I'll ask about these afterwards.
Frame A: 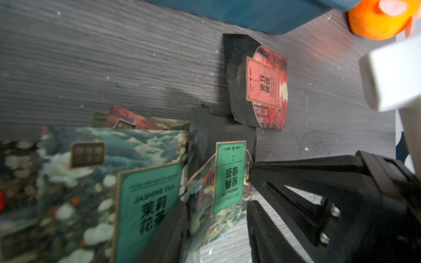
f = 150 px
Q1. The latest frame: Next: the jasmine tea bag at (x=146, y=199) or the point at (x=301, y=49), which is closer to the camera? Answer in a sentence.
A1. The jasmine tea bag at (x=146, y=199) is in front.

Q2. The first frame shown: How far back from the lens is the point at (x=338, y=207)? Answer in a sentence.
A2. It's 8.3 cm away.

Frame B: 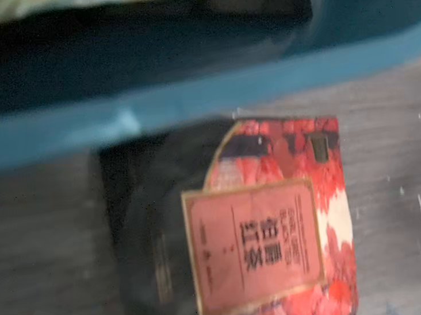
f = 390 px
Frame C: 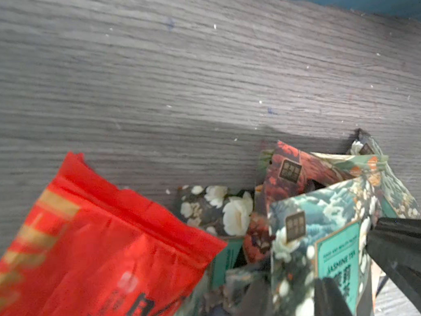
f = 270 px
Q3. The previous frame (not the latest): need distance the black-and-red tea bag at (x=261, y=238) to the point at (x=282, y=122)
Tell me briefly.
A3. Just about 4.0 cm.

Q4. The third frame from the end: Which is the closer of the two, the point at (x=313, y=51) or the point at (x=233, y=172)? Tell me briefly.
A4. Should be the point at (x=233, y=172).

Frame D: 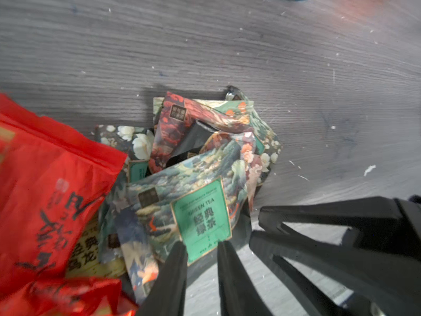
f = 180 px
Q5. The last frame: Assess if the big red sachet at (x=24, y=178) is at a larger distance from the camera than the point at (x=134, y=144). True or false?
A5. false

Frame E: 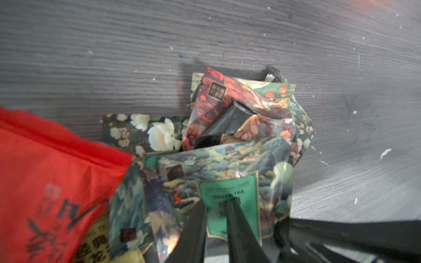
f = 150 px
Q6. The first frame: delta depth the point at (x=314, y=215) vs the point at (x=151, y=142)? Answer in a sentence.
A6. I'd say 3.7 cm.

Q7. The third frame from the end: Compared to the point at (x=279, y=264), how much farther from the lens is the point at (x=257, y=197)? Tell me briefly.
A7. Looks like 3.2 cm.

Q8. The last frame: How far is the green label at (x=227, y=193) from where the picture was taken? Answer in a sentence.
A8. That's 7.6 cm.

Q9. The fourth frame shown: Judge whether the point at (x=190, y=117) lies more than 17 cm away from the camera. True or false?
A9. false

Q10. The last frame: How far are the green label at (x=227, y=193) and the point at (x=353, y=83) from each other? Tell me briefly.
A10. roughly 19.4 cm

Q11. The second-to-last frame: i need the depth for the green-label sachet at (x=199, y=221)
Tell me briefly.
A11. 10.6 cm.

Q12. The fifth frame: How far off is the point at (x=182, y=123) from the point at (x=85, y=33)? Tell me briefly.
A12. roughly 6.4 cm

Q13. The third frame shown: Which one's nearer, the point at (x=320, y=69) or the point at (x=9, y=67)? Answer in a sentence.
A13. Pretty sure it's the point at (x=9, y=67).

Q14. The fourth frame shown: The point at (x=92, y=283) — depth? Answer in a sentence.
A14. The camera is 8.3 cm from the point at (x=92, y=283).

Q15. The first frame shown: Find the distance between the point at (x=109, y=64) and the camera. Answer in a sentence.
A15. It's about 9.1 cm away.

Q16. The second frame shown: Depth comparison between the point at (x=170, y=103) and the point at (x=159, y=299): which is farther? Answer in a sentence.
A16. The point at (x=159, y=299) is deeper.

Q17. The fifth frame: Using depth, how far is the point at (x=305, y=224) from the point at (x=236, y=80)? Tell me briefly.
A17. Best guess: 8.9 cm.

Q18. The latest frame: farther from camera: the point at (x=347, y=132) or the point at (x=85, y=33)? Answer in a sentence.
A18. The point at (x=347, y=132) is further.

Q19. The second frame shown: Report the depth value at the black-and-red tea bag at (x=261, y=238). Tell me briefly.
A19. Approximately 12.4 cm.

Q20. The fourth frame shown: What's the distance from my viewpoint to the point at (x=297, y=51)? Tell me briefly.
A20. Looks like 18.3 cm.

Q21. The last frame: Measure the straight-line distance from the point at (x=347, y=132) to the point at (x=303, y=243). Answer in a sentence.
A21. I get 14.9 cm.

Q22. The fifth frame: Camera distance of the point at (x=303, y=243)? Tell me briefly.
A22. Maybe 8.6 cm.

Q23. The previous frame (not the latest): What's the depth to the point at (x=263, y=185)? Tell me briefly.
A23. 17.5 cm.

